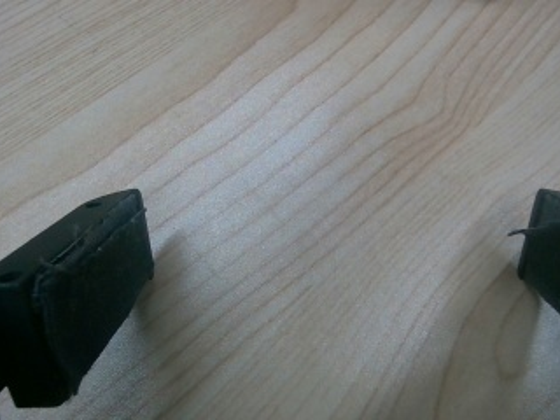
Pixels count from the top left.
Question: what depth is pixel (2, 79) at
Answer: 130 mm.

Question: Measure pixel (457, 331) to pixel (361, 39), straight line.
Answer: 98 mm.

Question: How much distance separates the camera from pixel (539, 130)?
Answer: 112 mm.

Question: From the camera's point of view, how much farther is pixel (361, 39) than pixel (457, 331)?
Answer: 37 mm.

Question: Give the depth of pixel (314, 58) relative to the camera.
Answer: 127 mm.

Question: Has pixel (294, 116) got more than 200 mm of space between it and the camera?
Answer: No.

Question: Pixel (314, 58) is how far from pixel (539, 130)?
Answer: 75 mm.

